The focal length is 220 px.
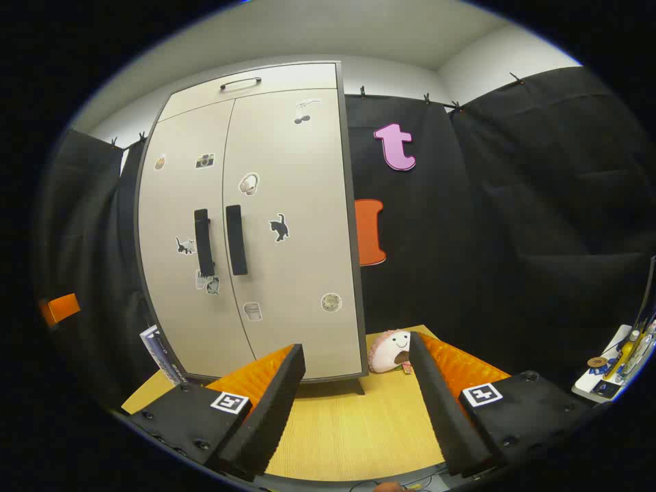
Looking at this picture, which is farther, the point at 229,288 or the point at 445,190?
the point at 445,190

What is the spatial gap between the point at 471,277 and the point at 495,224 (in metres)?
0.326

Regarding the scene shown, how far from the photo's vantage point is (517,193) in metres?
0.641

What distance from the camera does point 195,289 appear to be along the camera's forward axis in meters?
0.439

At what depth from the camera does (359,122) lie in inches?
32.61

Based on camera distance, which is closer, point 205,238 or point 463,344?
point 205,238

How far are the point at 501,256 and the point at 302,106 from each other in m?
1.008

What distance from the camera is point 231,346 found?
0.464 meters

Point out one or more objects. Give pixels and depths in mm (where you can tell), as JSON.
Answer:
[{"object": "floor", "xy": [350, 423]}, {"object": "cream double-door shoe cabinet", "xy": [288, 272], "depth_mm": 445}, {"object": "small plush toy", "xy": [389, 352], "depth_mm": 630}]

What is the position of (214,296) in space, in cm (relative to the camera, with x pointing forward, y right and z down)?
(44.4, -26.6, 12.9)

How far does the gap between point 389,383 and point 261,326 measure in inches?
19.98

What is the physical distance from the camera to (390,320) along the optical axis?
913 millimetres

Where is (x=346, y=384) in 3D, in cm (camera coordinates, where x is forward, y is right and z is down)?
(62.9, 5.1, 55.7)

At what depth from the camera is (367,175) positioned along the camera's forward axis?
33.60 inches

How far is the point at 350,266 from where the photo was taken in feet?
1.476

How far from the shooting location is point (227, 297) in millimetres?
445

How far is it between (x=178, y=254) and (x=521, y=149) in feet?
4.184

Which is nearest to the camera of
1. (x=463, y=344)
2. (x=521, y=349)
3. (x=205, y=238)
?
(x=205, y=238)
